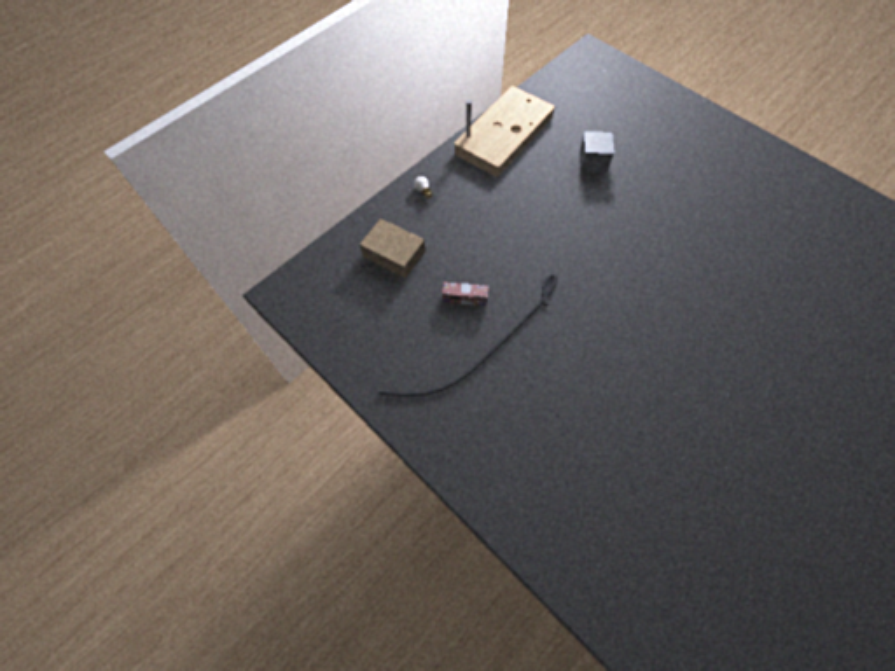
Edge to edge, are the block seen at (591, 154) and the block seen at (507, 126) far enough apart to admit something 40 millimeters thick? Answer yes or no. Yes
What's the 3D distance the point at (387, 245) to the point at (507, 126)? Around 315 millimeters
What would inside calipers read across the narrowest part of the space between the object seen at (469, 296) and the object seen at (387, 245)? Around 61 millimeters
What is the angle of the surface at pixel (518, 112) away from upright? Around 90 deg
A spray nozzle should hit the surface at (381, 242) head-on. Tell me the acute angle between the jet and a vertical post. Around 1 deg
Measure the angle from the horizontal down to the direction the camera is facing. Around 63 deg
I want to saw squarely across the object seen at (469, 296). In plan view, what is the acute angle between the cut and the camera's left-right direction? Around 81 deg
